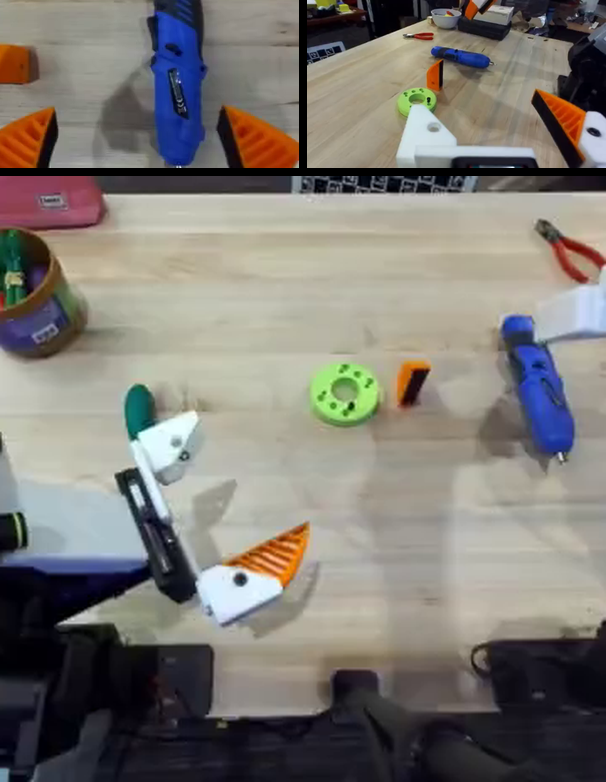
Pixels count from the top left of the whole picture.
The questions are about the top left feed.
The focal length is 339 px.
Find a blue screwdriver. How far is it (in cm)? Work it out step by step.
Position in the image: (177, 58)
Opposite edges: (154, 73), (206, 70)
Size in pixels = sqrt((206 - 154)^2 + (73 - 70)^2) = 52 px
Actual size: about 5.3 cm
Depth = focal length * actual size / size in pixels = 339 * 5.3 / 52 = 34.6 cm
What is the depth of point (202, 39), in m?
0.336
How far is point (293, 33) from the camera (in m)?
0.354
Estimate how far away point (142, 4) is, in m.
0.364
